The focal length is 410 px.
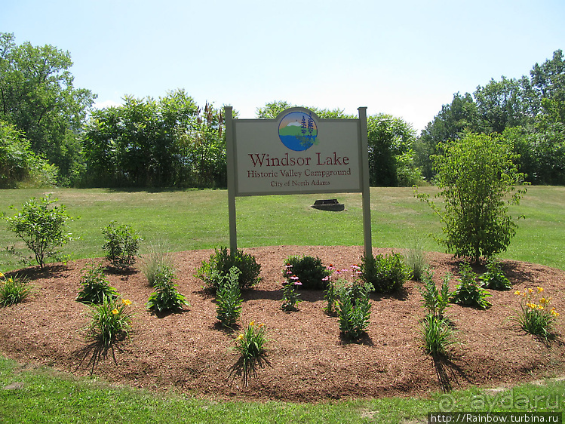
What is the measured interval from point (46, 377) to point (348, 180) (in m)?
5.12

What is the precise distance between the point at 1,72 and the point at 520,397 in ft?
165

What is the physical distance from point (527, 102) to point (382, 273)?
7001 cm

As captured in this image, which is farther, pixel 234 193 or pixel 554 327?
pixel 234 193

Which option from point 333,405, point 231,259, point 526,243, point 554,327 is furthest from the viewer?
point 526,243

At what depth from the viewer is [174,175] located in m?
23.6

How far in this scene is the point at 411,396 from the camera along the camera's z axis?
3.66 meters

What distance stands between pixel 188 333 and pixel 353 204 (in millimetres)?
14363

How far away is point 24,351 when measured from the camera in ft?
14.2

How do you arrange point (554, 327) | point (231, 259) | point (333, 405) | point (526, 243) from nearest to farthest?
point (333, 405)
point (554, 327)
point (231, 259)
point (526, 243)

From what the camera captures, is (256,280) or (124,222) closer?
(256,280)

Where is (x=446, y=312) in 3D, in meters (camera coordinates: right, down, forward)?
(2.10, 1.28, 5.28)

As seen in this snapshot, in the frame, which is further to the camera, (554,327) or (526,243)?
(526,243)

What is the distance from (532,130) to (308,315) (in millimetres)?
49744

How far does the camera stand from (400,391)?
3.70m

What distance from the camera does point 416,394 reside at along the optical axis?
12.1 feet

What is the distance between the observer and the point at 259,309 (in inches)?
214

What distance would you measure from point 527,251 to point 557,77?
66441 millimetres

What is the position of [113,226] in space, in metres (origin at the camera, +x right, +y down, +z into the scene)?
(-3.14, 0.27, 7.69)

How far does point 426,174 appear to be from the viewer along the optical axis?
67500 millimetres

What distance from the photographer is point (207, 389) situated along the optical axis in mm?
3684

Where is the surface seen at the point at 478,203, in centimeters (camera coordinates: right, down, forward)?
(372, -16, 784)

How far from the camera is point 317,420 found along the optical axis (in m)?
3.26
